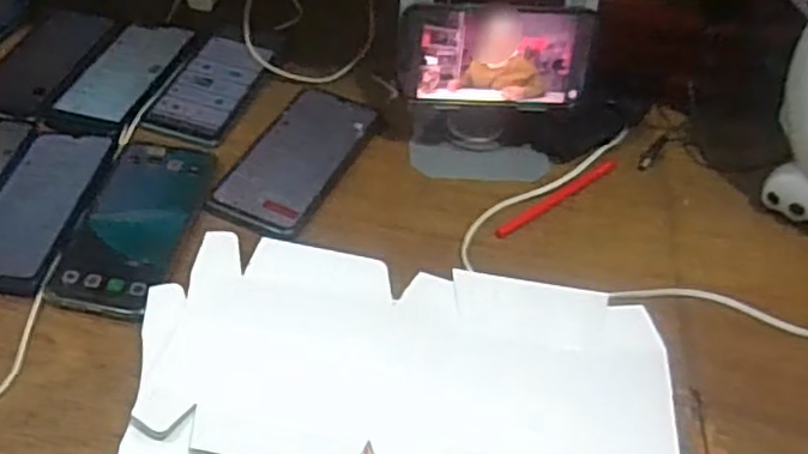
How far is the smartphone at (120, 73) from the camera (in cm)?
68.3
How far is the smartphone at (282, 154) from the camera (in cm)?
62.1
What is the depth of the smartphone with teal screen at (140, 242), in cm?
57.1
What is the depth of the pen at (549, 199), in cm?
60.2
